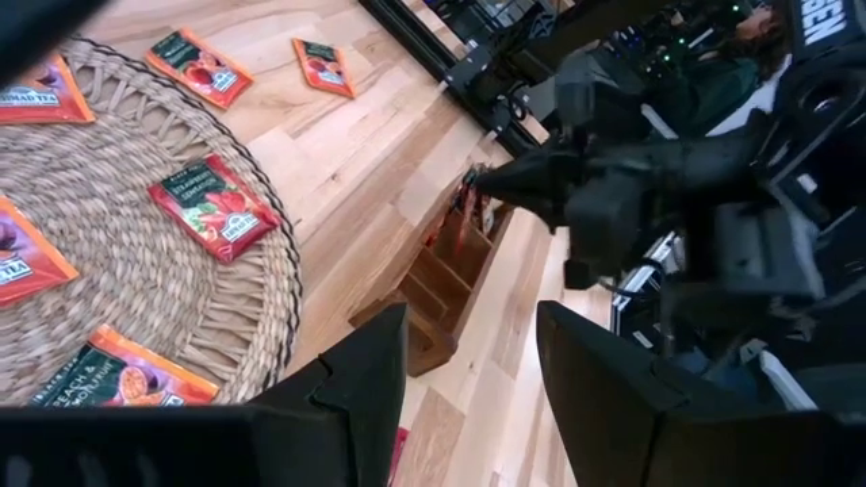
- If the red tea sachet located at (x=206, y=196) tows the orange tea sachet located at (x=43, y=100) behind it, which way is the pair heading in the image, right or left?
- Right.
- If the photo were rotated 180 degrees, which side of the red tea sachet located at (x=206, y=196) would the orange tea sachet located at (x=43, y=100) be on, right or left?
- Right.
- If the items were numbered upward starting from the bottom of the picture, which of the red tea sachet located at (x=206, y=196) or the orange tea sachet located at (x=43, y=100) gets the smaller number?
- The red tea sachet.
